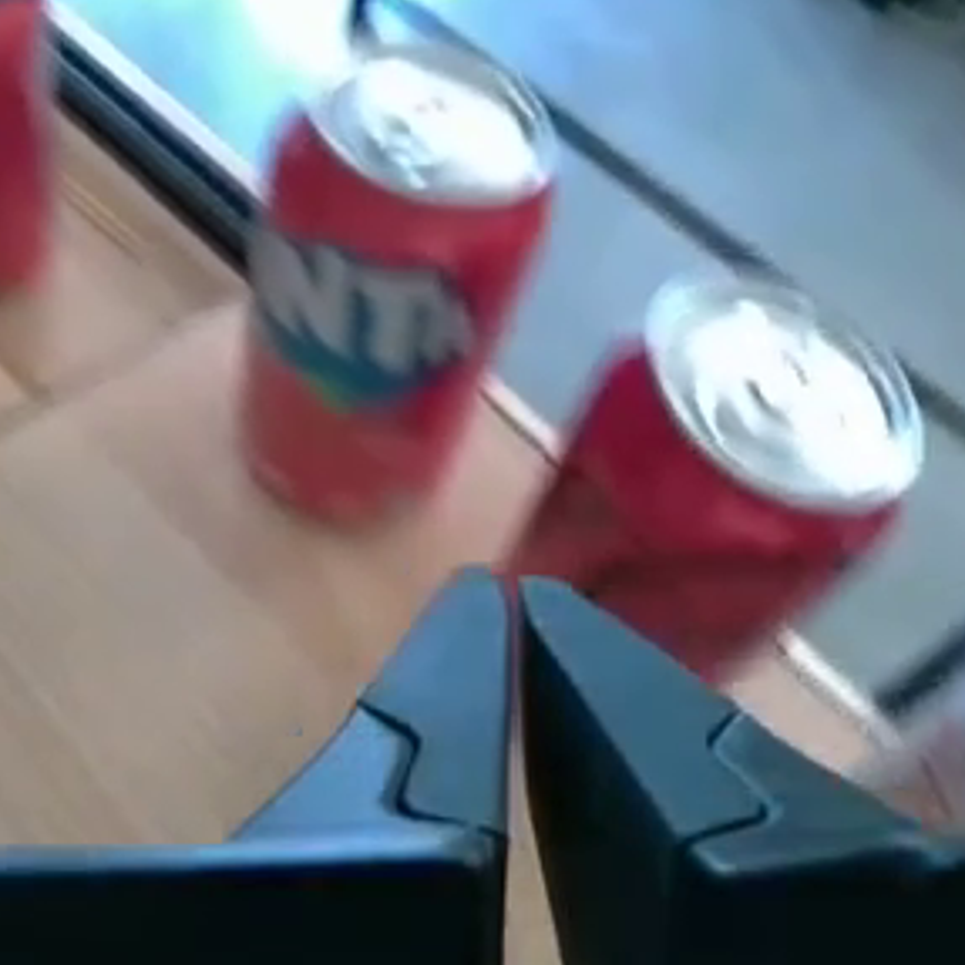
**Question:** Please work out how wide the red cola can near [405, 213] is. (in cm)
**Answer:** ~5.9 cm.

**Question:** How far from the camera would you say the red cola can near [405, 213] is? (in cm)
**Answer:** ~22.2 cm.

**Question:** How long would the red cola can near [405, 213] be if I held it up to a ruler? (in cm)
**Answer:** ~12.7 cm.

